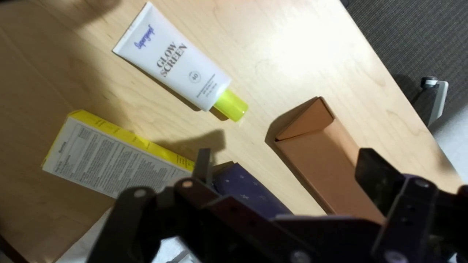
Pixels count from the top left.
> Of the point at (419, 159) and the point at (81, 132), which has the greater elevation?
the point at (81, 132)
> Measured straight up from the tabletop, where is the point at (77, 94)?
0.0 inches
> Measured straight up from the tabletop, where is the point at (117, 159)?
1.5 inches
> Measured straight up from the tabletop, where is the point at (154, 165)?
1.5 inches
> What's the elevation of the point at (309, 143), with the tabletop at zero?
1.8 inches
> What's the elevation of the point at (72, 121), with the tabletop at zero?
1.3 inches
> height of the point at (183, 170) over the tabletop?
1.4 inches
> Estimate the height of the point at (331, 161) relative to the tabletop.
1.9 inches
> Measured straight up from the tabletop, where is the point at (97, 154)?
1.5 inches
